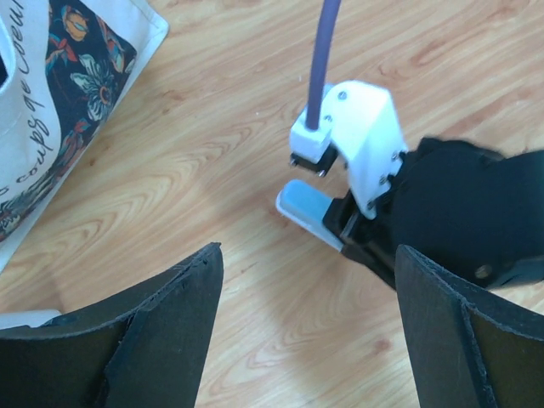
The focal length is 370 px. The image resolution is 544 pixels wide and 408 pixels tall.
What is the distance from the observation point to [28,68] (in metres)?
0.271

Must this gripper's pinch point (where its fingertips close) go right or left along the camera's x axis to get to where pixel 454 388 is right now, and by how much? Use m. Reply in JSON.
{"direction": "right", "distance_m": 0.029}

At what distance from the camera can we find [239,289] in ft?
1.241

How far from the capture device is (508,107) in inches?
15.48

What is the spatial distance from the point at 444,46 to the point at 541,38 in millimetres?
120

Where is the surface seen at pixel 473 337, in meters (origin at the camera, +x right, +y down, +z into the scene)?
(0.044, 0.029, 0.075)

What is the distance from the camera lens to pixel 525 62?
40.3cm

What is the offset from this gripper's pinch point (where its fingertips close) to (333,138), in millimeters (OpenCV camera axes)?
(20, -55, 56)

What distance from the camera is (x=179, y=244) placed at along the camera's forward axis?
1.291ft

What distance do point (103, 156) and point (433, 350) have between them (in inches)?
15.99

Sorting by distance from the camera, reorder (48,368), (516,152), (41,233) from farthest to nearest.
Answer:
(41,233)
(516,152)
(48,368)

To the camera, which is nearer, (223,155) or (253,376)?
(253,376)

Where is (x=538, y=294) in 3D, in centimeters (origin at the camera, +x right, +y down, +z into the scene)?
(27.5, 9.4, 34.8)

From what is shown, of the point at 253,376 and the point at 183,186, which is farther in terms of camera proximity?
the point at 183,186

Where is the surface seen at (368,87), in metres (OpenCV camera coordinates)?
(0.056, -0.067, 0.208)

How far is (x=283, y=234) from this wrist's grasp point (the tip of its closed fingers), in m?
0.238

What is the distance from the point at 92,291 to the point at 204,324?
1.027 ft

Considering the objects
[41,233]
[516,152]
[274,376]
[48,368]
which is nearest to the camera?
[48,368]

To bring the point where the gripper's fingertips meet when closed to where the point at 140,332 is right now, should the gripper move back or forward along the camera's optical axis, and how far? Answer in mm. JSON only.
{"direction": "back", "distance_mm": 69}

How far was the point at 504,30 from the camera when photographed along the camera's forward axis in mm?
414

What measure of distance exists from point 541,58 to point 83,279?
569mm

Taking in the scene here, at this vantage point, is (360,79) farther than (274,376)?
Yes

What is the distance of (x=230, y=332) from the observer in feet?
1.214

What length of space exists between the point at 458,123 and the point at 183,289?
0.390 metres

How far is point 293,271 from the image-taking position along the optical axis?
0.377 m

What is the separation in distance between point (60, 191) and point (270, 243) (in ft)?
0.763

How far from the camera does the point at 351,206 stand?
0.781 ft
